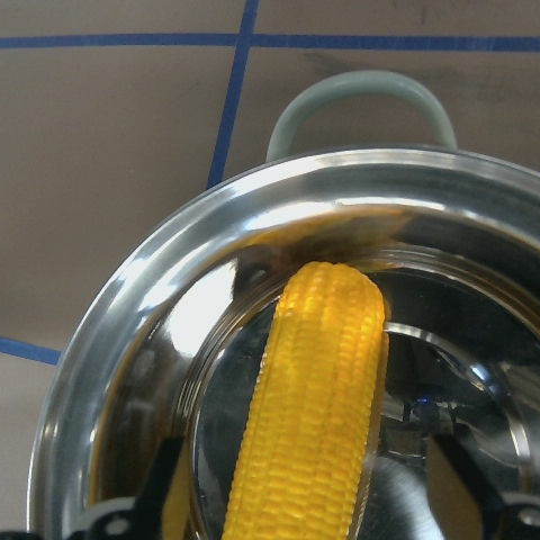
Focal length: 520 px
The off-center distance of the pot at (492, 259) from the gripper centerline is 0.073 m to the right.
Measured at the fingertips, my distance to the yellow corn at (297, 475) is 0.045 m.
In the wrist camera image, the vertical offset of the pot from the gripper's pointing line is 0.058 m up.
